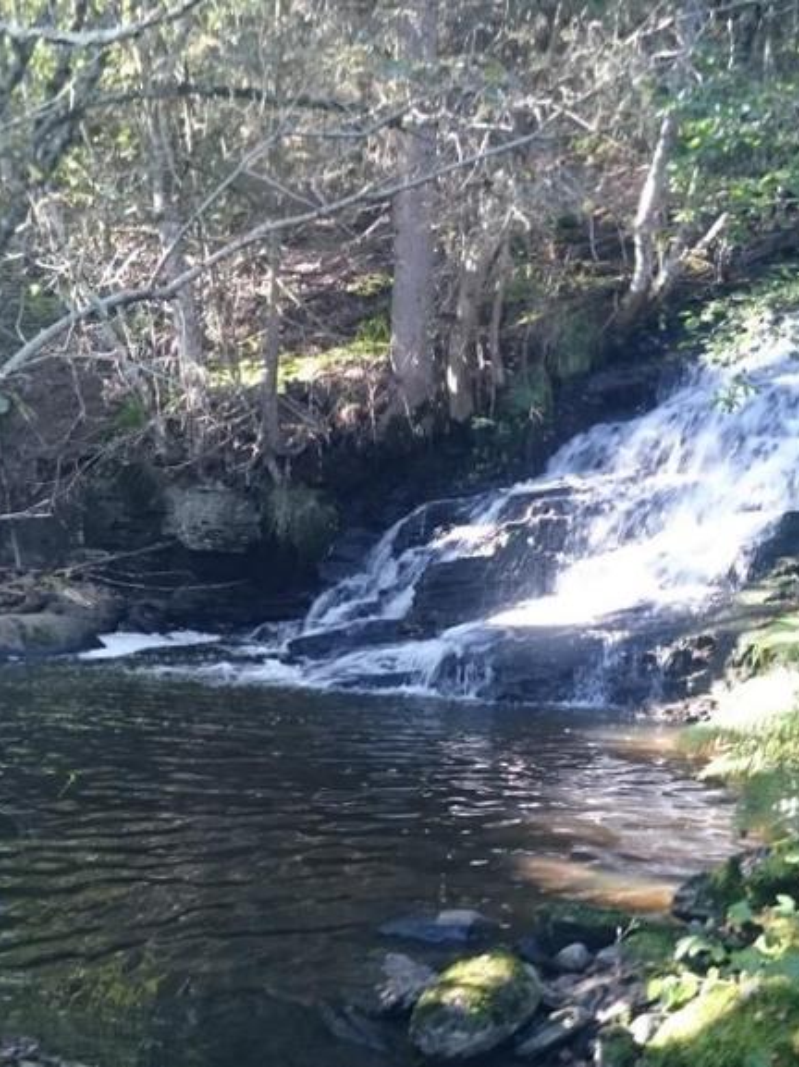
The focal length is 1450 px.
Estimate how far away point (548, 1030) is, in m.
6.227
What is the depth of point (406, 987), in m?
6.961
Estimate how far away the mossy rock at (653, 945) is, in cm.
666.4
